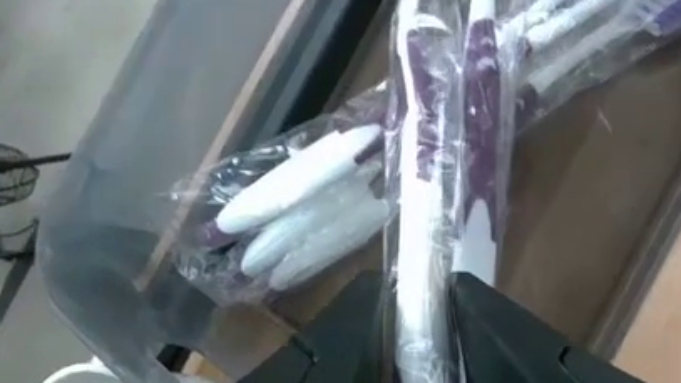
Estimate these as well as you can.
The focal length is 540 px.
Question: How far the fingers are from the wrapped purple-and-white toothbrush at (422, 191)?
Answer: Approx. 2.3 cm

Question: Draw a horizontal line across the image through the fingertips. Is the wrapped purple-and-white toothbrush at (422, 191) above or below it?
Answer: Above

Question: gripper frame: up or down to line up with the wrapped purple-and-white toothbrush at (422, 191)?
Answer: Up

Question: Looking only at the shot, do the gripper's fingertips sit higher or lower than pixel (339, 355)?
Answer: Higher

